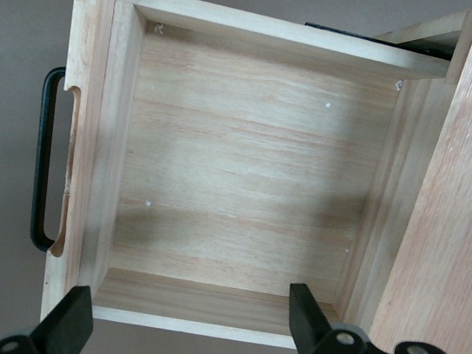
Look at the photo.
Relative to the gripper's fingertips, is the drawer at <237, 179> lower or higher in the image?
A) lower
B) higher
B)
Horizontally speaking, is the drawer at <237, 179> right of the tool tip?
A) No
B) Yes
B)
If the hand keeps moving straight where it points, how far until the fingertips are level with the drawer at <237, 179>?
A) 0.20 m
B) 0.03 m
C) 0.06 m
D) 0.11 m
A)
